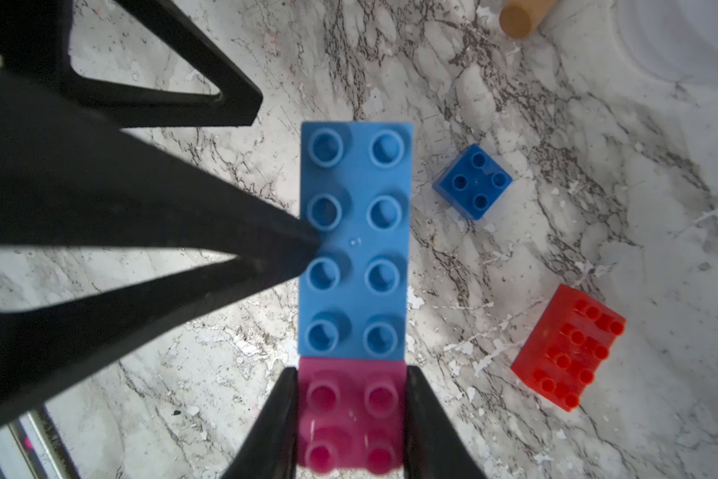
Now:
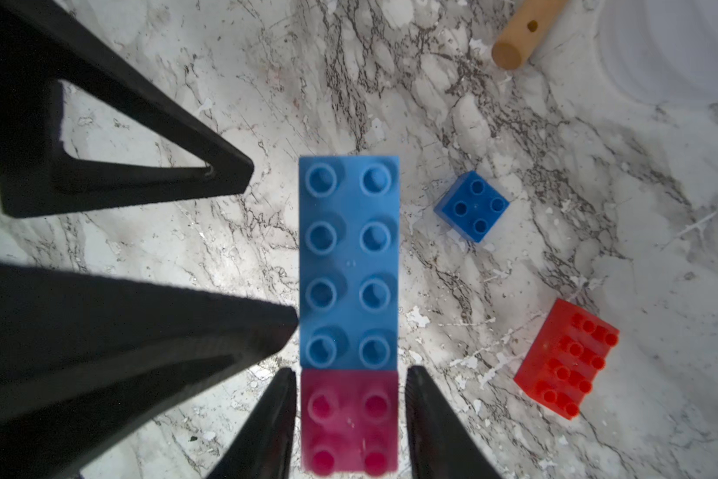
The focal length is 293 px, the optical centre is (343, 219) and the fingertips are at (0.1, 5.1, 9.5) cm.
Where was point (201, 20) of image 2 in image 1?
out of view
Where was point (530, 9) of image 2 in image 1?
out of view
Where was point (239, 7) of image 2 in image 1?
out of view
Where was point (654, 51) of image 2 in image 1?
[679, 14]
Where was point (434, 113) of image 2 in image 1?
[437, 84]
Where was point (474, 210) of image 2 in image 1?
[475, 184]
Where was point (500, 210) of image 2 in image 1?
[502, 185]
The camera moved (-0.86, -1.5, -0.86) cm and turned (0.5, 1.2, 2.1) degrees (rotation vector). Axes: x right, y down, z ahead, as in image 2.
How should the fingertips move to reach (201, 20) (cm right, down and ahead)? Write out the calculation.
Same point in image 1: out of view, so can't triangulate
Estimated depth ≈ 20.5 cm
Right of the camera ≈ -10.0 cm
Down from the camera ≈ -13.0 cm
From the fingertips = (right, down, depth) - fingertips = (-10.0, -13.0, 20.5) - (0.1, 5.1, 9.5) = (-10.1, -18.1, 11.0) cm
Would closing now pinch that exact spot? no
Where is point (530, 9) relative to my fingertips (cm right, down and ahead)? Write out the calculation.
Same point in image 1: out of view, so can't triangulate
Estimated depth ≈ 17.7 cm
Right of the camera ≈ 11.3 cm
Down from the camera ≈ -11.8 cm
From the fingertips = (right, down, depth) - fingertips = (11.3, -11.8, 17.7) - (0.1, 5.1, 9.5) = (11.2, -16.9, 8.2) cm
Would closing now pinch that exact spot? no
